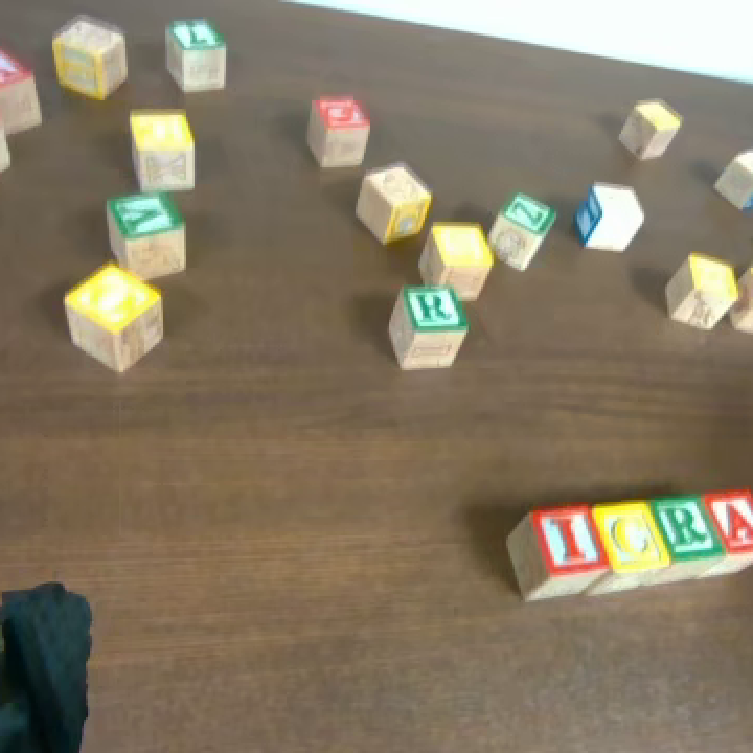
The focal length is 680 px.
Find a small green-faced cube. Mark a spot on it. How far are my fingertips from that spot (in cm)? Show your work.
Where the fingertips would meet: at (415, 618), depth: about 9.5 cm
Small green-faced cube: at (149, 241), depth: about 33.6 cm
Forward = object depth - fingertip depth = 33.6 - 9.5 = 24.1 cm
Right of the fingertips: about -13.5 cm
Down from the fingertips: about -10.1 cm
Straight-line distance = sqrt(forward^2 + right^2 + down^2) = sqrt(24.1^2 + (-13.5)^2 + (-10.1)^2) = 29.4 cm
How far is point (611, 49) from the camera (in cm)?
66.1
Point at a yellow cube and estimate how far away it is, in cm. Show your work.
Pixel: (116, 316)
Edge pixels: (80, 346), (151, 287)
Size in pixels = sqrt((151 - 80)^2 + (346 - 287)^2) = 92 px
Actual size: about 4.3 cm
Distance from the camera = focal length * actual size / size in pixels = 680 * 4.3 / 92 = 31.8 cm
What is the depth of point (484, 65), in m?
0.59
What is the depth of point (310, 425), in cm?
32.9
